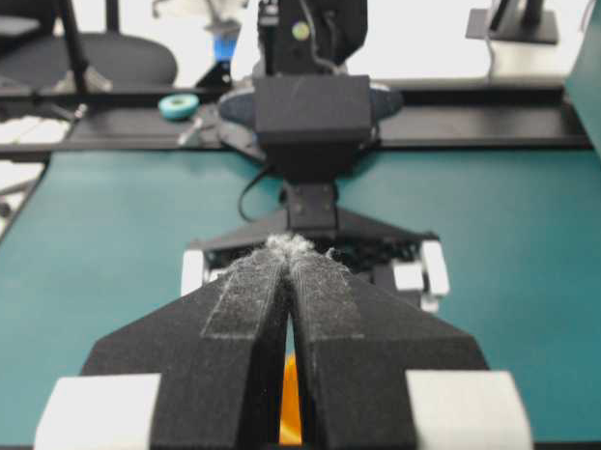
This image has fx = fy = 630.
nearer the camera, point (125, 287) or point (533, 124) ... Point (125, 287)
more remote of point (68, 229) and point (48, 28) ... Point (48, 28)
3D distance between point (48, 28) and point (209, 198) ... 126 centimeters
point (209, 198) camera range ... 65 centimeters
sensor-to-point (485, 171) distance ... 70 centimeters
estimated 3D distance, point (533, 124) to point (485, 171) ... 13 centimeters
